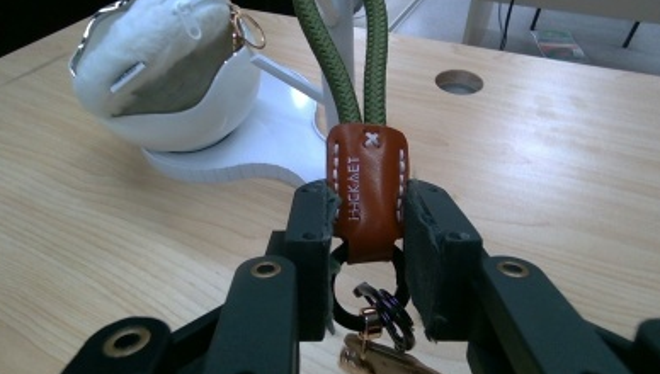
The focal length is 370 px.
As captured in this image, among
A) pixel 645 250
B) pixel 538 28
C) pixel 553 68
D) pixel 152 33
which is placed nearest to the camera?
pixel 152 33

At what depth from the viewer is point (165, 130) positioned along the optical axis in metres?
0.260

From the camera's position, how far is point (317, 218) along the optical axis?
0.273 feet

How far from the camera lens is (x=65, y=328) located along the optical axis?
22.3 cm

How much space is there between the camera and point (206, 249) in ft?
0.845

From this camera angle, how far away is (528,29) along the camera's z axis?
177.8 cm

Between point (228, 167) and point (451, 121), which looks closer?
point (228, 167)

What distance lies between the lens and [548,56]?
1599 mm

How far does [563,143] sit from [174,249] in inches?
12.71

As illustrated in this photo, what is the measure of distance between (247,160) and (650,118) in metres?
0.360

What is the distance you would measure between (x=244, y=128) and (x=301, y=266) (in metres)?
0.271

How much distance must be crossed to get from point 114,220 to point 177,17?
0.157 metres

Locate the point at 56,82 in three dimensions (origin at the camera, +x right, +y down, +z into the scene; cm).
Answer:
(-31.6, -12.1, 43.3)

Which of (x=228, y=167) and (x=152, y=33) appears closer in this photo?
(x=152, y=33)

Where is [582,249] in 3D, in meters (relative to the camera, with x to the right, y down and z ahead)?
(0.167, 0.041, 0.239)

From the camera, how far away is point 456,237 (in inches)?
2.99

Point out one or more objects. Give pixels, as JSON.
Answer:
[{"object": "cord", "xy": [376, 58]}]

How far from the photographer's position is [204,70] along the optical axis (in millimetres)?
247
